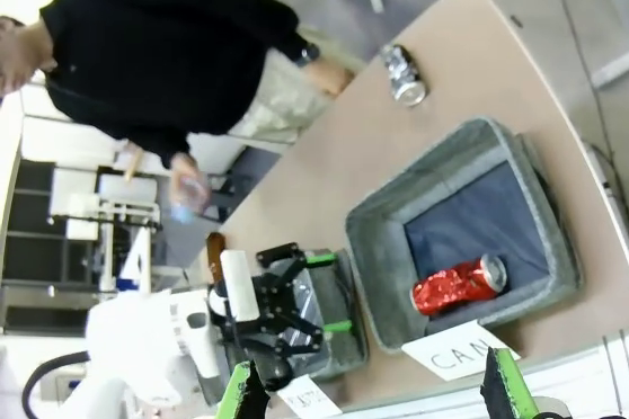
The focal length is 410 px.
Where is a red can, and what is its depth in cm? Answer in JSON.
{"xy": [479, 278], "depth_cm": 49.3}
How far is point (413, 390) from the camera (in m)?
0.631
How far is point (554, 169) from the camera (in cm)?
47.2
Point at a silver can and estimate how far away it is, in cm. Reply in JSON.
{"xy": [409, 91], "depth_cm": 61.5}
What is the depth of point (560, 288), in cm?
39.3
